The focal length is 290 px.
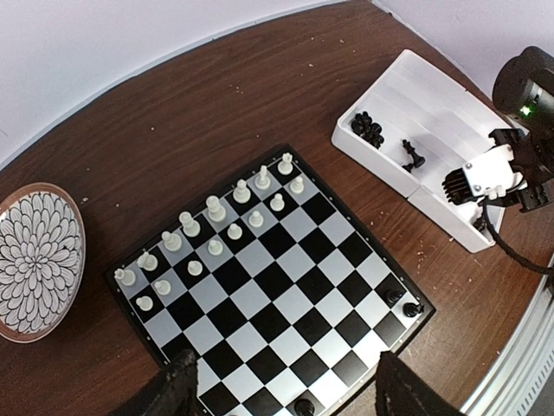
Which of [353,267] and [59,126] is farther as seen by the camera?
[59,126]

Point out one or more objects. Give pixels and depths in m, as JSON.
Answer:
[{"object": "round patterned plate", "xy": [35, 261], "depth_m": 0.284}]

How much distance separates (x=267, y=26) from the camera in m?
0.49

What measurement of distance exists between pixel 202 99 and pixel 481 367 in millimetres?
558

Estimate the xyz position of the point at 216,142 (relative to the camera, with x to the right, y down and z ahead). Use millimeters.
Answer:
(-91, -100, 379)

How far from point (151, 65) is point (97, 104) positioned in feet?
0.39

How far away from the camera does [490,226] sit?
0.33 meters

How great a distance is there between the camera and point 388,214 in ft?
1.20

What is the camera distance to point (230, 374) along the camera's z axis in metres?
0.27

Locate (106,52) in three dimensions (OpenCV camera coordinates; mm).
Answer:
(-293, -270, 366)

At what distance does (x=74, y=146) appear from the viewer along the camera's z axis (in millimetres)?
358

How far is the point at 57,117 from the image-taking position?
378 millimetres

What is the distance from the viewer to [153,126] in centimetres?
38.1

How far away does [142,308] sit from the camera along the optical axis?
0.894 feet

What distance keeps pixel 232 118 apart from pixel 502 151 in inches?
13.85

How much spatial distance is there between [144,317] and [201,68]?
38.8 centimetres

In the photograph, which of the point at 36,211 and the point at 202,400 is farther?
the point at 36,211
